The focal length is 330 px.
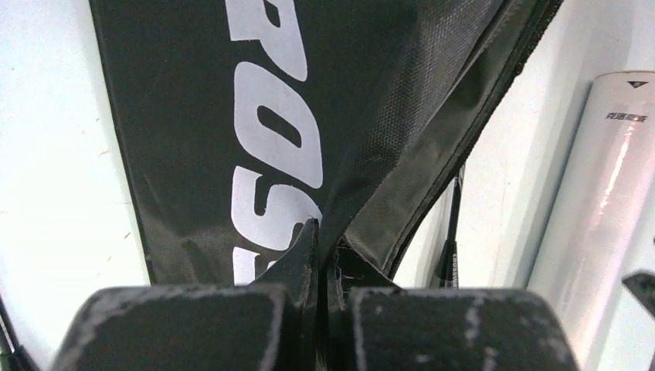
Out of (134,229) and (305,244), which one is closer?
(305,244)

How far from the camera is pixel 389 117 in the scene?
0.090 metres

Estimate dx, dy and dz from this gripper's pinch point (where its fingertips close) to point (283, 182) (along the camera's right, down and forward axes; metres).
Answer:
(-0.027, -0.020, 0.063)

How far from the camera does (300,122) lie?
0.660 ft

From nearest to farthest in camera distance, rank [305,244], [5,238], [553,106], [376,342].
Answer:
[376,342] → [305,244] → [5,238] → [553,106]

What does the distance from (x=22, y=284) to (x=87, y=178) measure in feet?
0.205

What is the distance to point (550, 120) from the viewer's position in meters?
0.316

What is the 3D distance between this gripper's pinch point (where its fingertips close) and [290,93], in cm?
9.0

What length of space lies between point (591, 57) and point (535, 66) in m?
0.082

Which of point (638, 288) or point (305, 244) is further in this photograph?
point (638, 288)

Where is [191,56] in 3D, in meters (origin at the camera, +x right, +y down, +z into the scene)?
(-0.074, -0.070, 0.177)

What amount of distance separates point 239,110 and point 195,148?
3.4 centimetres

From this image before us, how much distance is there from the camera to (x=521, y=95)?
29.1 centimetres

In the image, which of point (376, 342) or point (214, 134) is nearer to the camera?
point (376, 342)

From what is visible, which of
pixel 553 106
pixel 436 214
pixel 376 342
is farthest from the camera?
pixel 553 106

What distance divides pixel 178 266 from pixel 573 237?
1.161 feet

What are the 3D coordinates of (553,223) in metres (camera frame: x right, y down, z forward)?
(0.233, 0.039, 0.343)

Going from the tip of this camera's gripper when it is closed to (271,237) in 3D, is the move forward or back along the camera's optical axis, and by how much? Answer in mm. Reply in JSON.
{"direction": "forward", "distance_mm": 73}

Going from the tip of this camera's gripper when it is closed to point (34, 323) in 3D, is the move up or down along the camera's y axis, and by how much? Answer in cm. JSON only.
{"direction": "down", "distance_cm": 5.5}

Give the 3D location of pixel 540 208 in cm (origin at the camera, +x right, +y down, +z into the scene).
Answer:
(21.6, 2.3, 33.8)

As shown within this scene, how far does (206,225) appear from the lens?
0.206m

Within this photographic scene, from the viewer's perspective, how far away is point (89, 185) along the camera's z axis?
171mm

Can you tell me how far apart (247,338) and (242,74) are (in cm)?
18.3

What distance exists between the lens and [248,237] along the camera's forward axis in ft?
0.717

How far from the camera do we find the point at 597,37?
319 mm

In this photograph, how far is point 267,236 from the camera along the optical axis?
0.222 metres

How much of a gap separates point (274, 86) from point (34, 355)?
0.197 m
